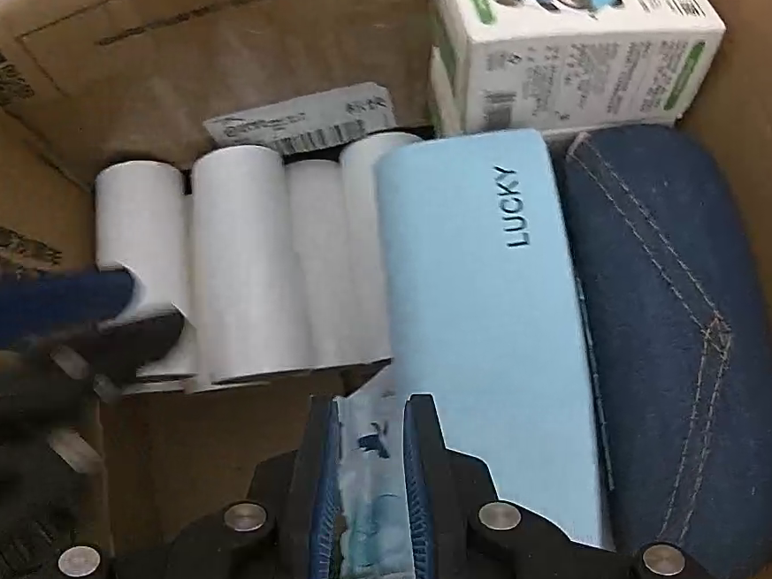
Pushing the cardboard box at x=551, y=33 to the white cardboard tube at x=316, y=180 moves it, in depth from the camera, farther
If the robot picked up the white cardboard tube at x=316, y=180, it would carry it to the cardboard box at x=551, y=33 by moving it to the right in the frame.
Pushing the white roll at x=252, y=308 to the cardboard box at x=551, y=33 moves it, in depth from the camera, closer
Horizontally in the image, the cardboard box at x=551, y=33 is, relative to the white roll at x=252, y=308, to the right.
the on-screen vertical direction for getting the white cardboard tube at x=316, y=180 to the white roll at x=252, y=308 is down
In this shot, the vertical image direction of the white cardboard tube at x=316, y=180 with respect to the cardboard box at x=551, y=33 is down.
